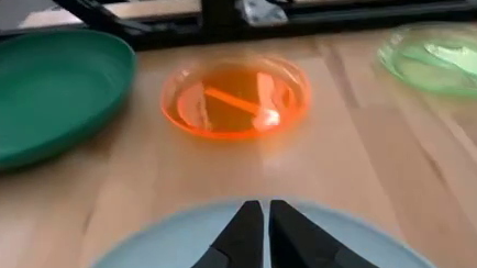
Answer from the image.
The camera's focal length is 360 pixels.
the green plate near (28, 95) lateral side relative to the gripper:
Left.
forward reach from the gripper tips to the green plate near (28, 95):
31.8 centimetres.
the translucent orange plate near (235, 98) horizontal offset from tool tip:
Left by 0.4 centimetres.
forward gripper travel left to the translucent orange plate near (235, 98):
28.1 centimetres.
